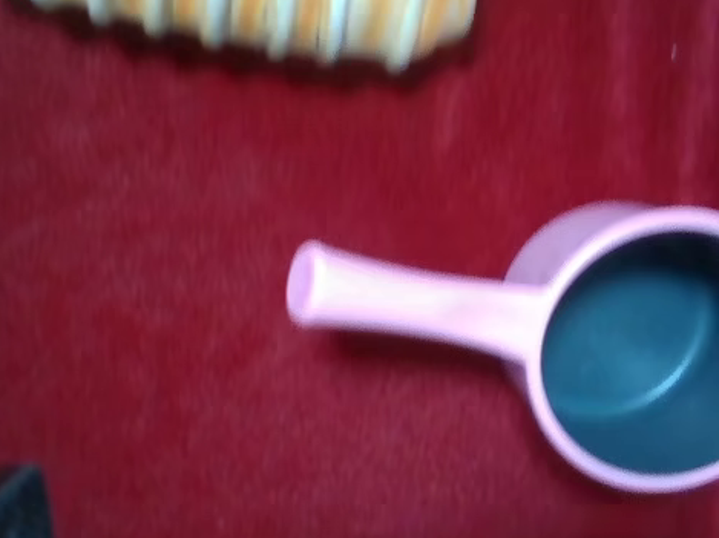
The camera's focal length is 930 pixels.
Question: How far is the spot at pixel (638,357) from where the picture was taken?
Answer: Approximately 33 centimeters.

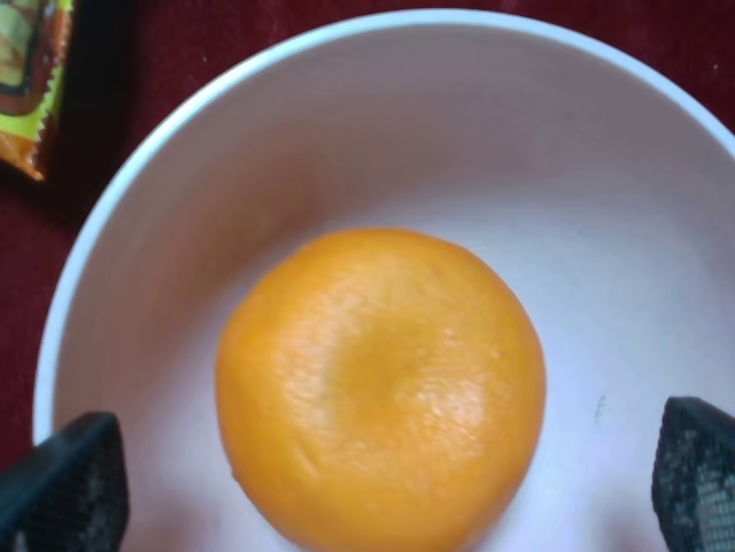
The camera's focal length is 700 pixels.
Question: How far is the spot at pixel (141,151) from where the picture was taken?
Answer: Approximately 12 centimeters.

